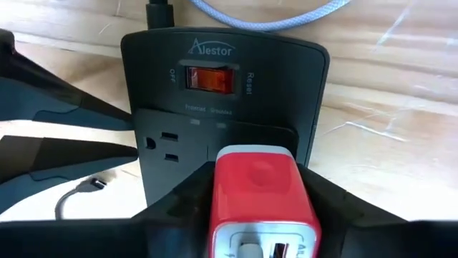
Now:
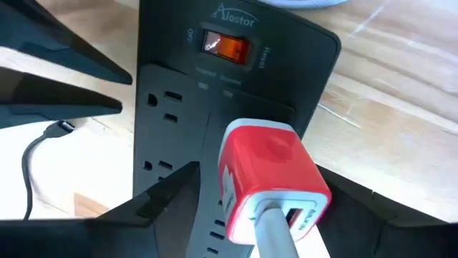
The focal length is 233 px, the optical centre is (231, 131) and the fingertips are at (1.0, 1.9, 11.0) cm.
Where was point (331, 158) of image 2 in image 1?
[378, 179]
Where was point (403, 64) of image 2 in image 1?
[445, 66]
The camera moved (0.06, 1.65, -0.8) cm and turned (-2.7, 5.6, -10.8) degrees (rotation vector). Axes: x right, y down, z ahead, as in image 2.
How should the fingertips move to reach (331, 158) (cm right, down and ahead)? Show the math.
Match in image 1: (378, 179)
Lens distortion: small
With the camera's turn undone = (378, 179) rotated by (2.7, -5.6, 10.8) degrees = (337, 188)
Shift in y = 188 - 158 = 30 px
Pixels from centre = 188 - 131 = 57 px
Depth = (focal length × move down - pixels from centre × move ahead) / shift = (233 × 1.65 - 57 × (-0.8)) / 30 = (384.45 - (-45.6)) / 30 = 430.05 / 30 = 14.3 cm
Right of the camera = (x - centre x) × depth / focal length = (331 - 231) × 14.3 / 233 = 6.1 cm
Down from the camera = (y - centre y) × depth / focal length = (158 - 131) × 14.3 / 233 = 1.7 cm
Offset = (right, down, depth) - fingertips = (6.1, 1.7, 14.3) - (1.0, 1.9, 11.0) = (5.1, -0.2, 3.3) cm
Would the fingertips close on that exact spot? no
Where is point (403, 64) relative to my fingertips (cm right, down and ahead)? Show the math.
Match in image 1: (445, 66)
Lens distortion: small
With the camera's turn undone = (445, 66) rotated by (2.7, -5.6, 10.8) degrees = (417, 96)
Shift in y = 96 - 64 = 32 px
Pixels from centre = 96 - 131 = -35 px
Depth = (focal length × move down - pixels from centre × move ahead) / shift = (233 × 1.65 - (-35) × (-0.8)) / 32 = (384.45 - 28) / 32 = 356.45 / 32 = 11.1 cm
Right of the camera ≈ 8.4 cm
Down from the camera ≈ -3.2 cm
Offset = (right, down, depth) - fingertips = (8.4, -3.2, 11.1) - (1.0, 1.9, 11.0) = (7.4, -5.1, 0.1) cm
Would the fingertips close on that exact spot? no
